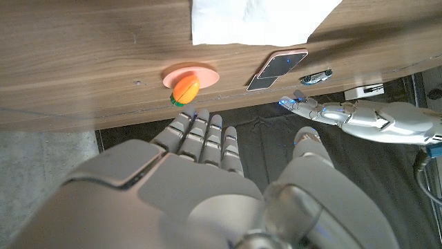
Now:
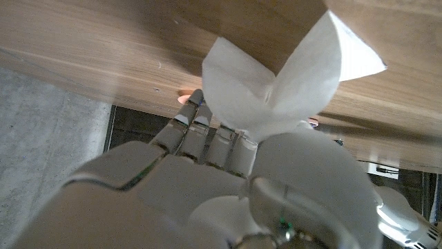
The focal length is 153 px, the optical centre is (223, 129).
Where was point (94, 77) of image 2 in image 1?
[66, 95]
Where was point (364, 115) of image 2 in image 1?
[349, 19]
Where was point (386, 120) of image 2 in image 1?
[369, 15]
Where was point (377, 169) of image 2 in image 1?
[364, 91]
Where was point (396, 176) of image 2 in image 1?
[382, 91]
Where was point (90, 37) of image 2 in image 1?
[46, 26]
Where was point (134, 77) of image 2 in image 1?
[109, 73]
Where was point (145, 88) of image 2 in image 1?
[124, 85]
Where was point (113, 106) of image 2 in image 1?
[96, 131]
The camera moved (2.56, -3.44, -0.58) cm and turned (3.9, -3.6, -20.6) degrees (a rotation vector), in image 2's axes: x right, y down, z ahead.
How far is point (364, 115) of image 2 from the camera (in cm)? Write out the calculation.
In image 1: (349, 19)
Lens distortion: small, but non-square pixels can throw off triangulation
Depth by eye ≈ 20.0 cm
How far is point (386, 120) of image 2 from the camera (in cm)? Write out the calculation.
In image 1: (369, 15)
Lens distortion: small, but non-square pixels can throw off triangulation
Depth by eye ≈ 19.6 cm
